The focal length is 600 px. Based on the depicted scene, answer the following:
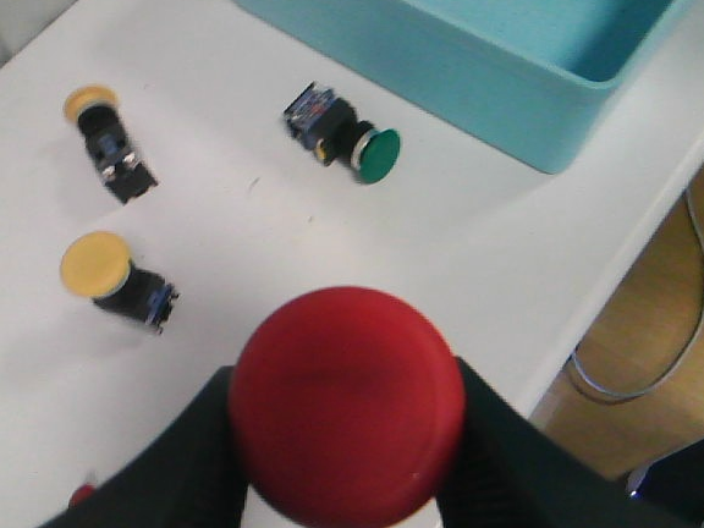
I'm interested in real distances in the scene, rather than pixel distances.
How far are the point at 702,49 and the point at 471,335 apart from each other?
261 mm

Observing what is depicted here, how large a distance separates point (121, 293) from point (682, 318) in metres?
1.077

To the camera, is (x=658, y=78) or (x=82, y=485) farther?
(x=658, y=78)

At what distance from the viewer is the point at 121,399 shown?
0.369 metres

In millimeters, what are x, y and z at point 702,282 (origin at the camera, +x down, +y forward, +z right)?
(35, 1142, 660)

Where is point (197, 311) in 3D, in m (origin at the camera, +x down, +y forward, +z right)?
(0.030, 0.385, -0.099)

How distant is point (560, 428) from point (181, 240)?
873mm

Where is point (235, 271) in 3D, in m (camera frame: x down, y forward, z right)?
(0.005, 0.392, -0.076)

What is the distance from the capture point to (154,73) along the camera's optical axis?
466 millimetres

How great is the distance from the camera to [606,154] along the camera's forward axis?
390 millimetres

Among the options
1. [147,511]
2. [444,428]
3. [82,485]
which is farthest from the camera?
[82,485]

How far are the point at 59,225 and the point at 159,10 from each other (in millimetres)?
200

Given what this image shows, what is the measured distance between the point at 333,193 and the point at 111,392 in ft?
0.615

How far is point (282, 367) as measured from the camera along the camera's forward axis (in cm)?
9.6

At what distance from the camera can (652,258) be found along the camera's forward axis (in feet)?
3.848

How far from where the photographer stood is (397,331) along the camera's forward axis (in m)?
0.099

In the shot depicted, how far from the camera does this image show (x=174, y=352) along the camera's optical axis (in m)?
0.376

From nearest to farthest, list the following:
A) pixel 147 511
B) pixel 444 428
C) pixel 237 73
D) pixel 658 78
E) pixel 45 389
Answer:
pixel 147 511, pixel 444 428, pixel 45 389, pixel 658 78, pixel 237 73

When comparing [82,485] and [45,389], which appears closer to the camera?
[82,485]

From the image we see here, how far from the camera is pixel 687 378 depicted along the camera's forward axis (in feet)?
3.522

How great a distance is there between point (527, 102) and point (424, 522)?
234 mm

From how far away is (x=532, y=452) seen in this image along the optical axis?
0.270 feet
